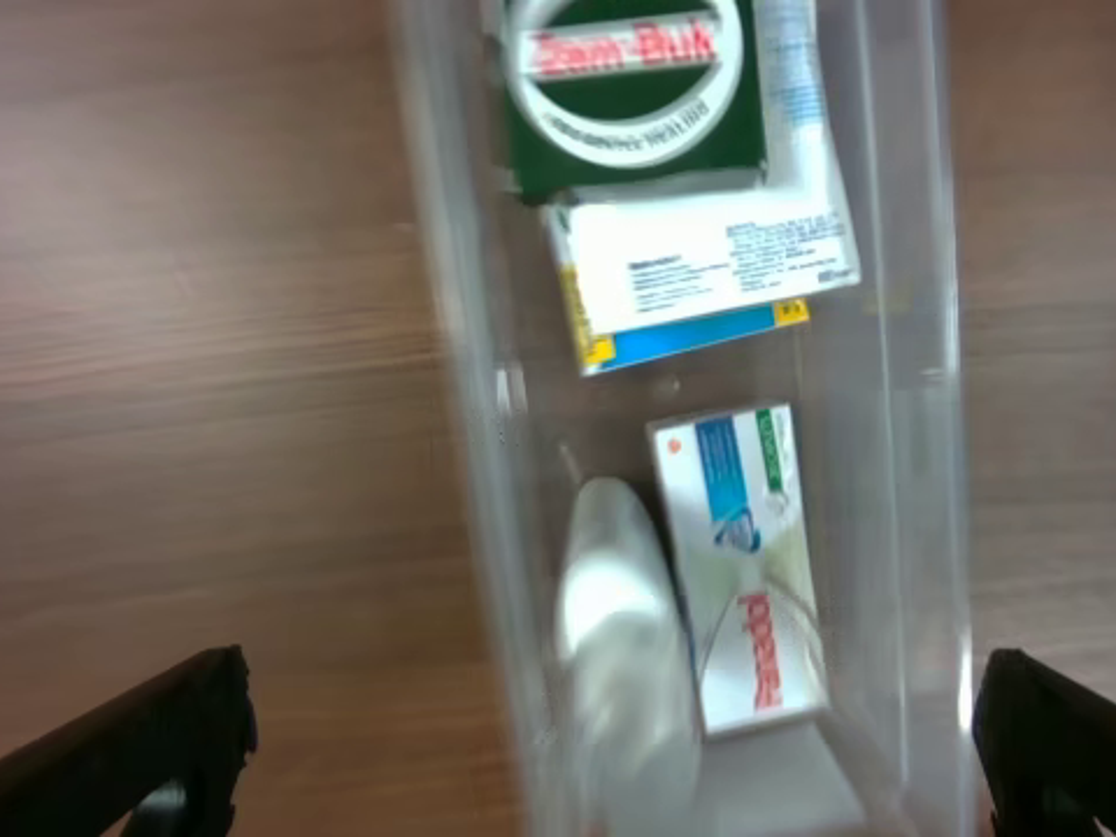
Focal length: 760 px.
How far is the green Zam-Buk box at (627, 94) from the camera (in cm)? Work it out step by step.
Physical size ≈ 6.0 cm
Endpoints: (509, 102), (757, 87)
Apparent size = √((757 − 509)² + (102 − 87)²) = 248 px
Distance = focal length × physical size ÷ apparent size = 760 × 6.0 ÷ 248 = 18.4 cm
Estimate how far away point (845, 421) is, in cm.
30.4
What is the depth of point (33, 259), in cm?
27.3
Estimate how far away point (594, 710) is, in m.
0.199
